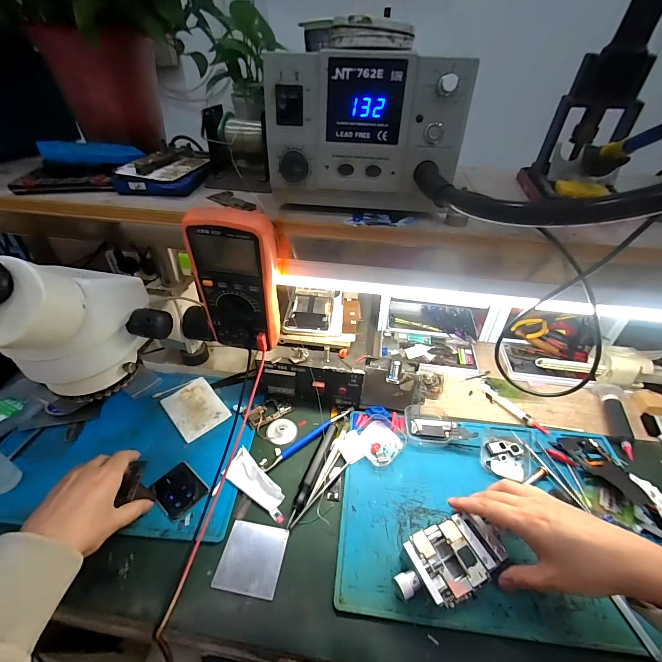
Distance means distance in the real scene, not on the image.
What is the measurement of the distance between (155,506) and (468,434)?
0.414 metres

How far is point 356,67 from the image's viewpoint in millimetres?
289

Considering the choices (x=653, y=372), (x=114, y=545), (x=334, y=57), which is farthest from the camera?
(x=653, y=372)

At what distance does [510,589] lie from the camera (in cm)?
33.3

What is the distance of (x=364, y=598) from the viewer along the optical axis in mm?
340

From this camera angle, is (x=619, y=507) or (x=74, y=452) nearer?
(x=619, y=507)

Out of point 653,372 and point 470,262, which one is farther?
point 653,372

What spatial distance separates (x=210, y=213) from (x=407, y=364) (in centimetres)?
33.4

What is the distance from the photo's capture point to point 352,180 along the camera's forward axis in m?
0.340

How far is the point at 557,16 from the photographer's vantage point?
1.618 feet

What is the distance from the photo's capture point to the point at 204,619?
0.328 m

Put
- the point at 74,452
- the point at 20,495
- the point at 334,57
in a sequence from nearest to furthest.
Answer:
1. the point at 334,57
2. the point at 20,495
3. the point at 74,452

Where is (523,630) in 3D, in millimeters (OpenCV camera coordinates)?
(186, 290, 322)

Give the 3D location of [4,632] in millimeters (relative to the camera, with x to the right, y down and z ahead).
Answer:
(-232, 214, 236)

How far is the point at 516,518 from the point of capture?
32.8cm

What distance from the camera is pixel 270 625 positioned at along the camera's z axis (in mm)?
327

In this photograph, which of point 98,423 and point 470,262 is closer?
point 470,262

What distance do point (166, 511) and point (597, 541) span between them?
447mm

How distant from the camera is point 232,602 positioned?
1.113 ft

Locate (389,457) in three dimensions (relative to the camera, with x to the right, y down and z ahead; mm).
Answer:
(81, 175, 460)

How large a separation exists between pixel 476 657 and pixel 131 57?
818 millimetres

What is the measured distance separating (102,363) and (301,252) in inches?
9.70

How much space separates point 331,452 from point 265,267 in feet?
0.897
